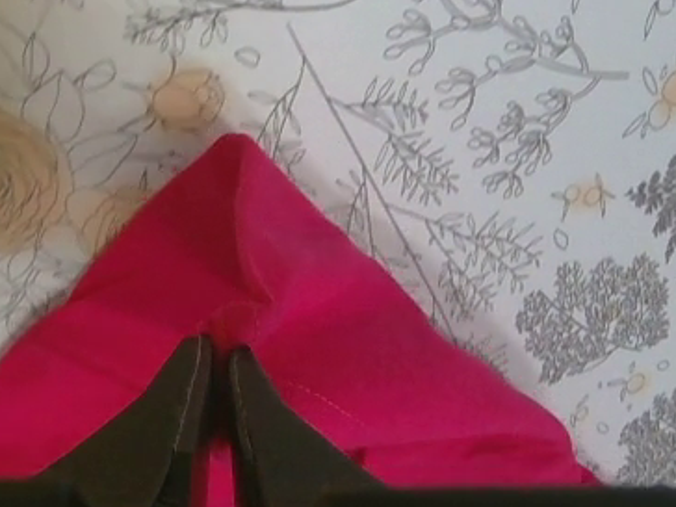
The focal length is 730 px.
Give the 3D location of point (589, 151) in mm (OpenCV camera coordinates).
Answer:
(81, -33, 255)

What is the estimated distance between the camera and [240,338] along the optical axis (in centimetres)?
14.8

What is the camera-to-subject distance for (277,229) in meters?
0.194

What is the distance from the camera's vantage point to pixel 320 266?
202mm

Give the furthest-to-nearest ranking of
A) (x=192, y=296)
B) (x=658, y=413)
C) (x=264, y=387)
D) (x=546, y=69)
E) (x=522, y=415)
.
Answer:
1. (x=658, y=413)
2. (x=522, y=415)
3. (x=546, y=69)
4. (x=192, y=296)
5. (x=264, y=387)

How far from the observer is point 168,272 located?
0.189 m

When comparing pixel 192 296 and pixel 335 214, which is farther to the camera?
pixel 335 214

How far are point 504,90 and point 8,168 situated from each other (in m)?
0.147

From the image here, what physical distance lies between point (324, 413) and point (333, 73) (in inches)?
3.85

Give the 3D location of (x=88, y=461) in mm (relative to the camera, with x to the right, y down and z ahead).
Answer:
(-28, 24, 80)

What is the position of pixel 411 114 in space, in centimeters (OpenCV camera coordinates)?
(2.1, -4.1, 22.1)

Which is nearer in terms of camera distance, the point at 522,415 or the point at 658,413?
the point at 522,415

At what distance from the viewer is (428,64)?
0.217 metres

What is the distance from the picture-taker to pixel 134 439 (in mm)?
88

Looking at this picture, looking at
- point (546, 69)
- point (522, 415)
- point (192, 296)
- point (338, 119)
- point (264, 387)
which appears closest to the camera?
point (264, 387)

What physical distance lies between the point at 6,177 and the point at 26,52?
1.28 inches

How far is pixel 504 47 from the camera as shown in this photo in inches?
8.85

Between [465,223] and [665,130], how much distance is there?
0.078 m

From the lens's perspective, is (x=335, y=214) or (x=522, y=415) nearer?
(x=335, y=214)

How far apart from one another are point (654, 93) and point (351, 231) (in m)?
0.111

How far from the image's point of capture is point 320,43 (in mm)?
200

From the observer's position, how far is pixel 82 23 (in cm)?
17.2

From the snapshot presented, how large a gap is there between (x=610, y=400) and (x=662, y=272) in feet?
0.188
